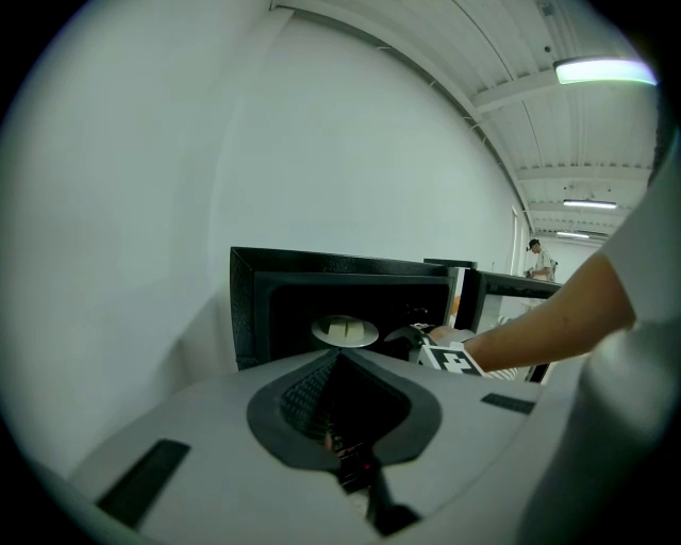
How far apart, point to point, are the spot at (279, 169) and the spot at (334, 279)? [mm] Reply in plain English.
The actual distance between the spot at (279, 169) and the spot at (334, 279) is close to 563mm.
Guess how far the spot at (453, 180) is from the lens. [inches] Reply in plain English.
The spot at (453, 180) is at a depth of 37.4in.
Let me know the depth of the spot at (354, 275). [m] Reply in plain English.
From the lens, the spot at (354, 275) is about 0.175m away.
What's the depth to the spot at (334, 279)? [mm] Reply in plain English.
The estimated depth of the spot at (334, 279) from the camera is 165mm.
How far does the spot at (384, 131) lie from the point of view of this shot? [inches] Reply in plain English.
From where the picture was taken, the spot at (384, 131) is about 26.7in away.
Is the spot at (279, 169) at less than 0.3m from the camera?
no
